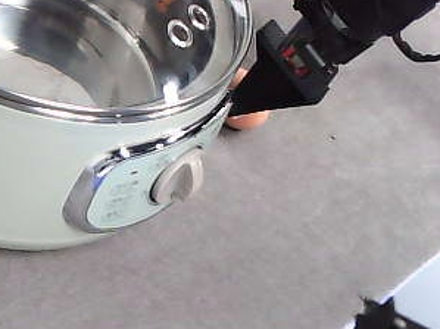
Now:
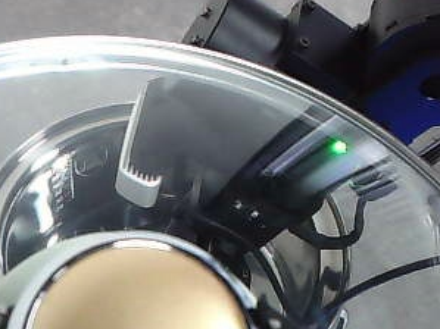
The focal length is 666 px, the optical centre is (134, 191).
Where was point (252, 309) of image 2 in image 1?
moved
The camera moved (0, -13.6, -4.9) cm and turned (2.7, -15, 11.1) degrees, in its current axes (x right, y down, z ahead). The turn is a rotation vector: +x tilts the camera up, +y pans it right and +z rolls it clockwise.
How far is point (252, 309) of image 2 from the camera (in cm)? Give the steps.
Same point in image 1: it moved, so can't triangulate
Depth by eye ≈ 11.9 cm
